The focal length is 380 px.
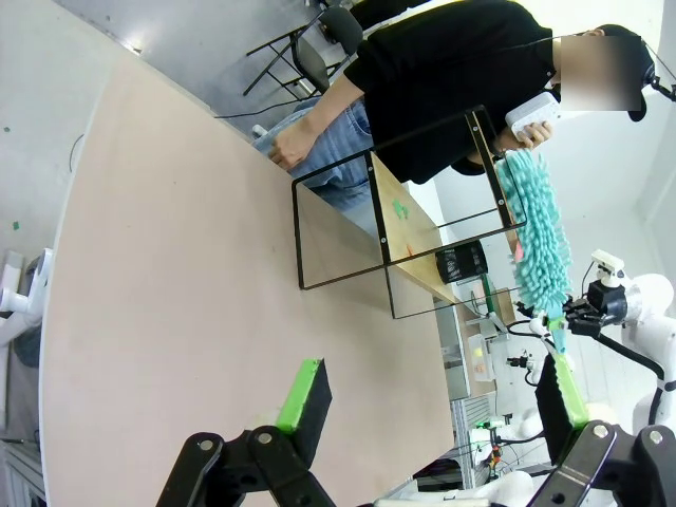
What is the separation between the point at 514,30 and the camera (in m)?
0.709

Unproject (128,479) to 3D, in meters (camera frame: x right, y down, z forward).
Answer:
(-0.217, 0.234, 0.327)

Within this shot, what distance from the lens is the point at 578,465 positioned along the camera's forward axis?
0.226 ft

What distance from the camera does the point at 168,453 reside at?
1.346 ft

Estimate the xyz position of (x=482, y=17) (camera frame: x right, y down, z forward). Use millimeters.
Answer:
(351, -562, 707)

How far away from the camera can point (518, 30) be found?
0.708 m

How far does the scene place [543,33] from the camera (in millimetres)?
712

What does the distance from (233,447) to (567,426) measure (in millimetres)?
97

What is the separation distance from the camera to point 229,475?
9.4 centimetres

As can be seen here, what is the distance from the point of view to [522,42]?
2.364ft

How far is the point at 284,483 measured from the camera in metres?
0.084

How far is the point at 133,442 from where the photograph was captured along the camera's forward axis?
363mm

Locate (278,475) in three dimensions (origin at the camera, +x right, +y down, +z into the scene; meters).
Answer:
(-0.013, 0.054, 0.086)

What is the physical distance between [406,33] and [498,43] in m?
0.220

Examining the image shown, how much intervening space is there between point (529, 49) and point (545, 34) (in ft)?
0.247
